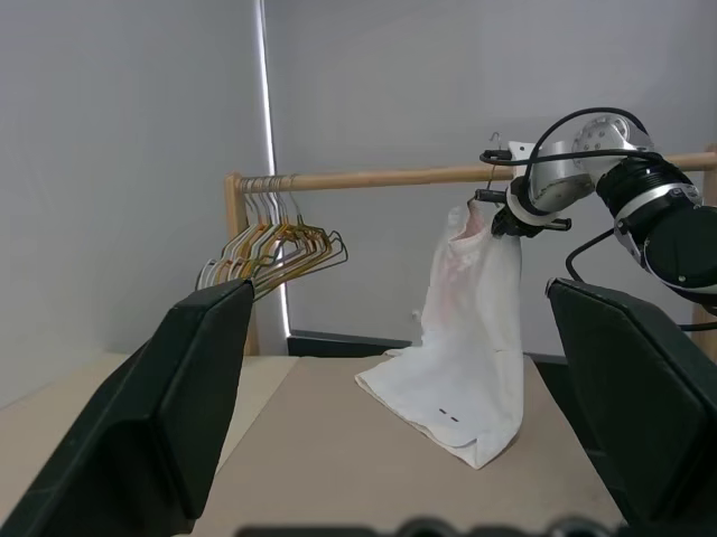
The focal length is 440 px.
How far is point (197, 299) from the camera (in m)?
0.08
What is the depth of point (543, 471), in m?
0.43
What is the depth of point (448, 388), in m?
0.62
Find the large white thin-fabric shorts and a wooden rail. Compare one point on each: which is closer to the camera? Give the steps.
Large white thin-fabric shorts: pixel (477, 335), depth ≈ 58.8 cm
Wooden rail: pixel (381, 176), depth ≈ 76.0 cm
Compare the depths: 58.8 < 76.0
Closer to the camera: large white thin-fabric shorts
